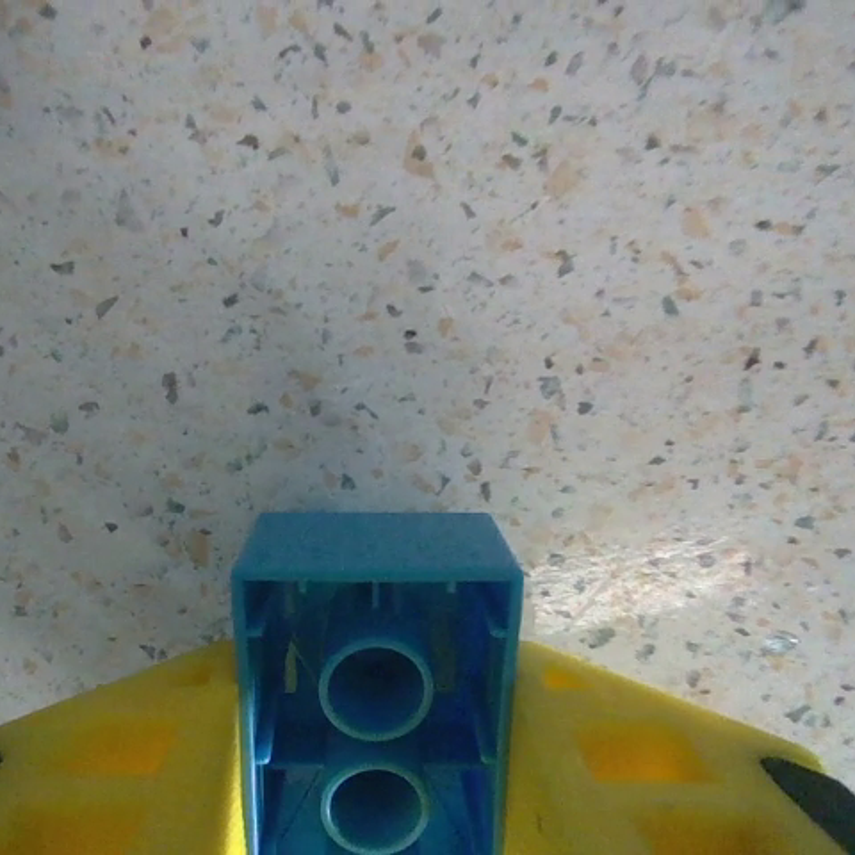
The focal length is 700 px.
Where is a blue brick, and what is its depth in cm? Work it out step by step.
Position in the image: (376, 622)
Edge pixels: (241, 684), (512, 684)
Size in pixels = 512 − 241 = 271 px
Physical size ≈ 3.1 cm
Depth = focal length × physical size / size in pixels = 700 × 3.1 / 271 = 8.0 cm
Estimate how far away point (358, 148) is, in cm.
9.5
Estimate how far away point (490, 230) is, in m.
0.10
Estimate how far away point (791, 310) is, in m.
0.10
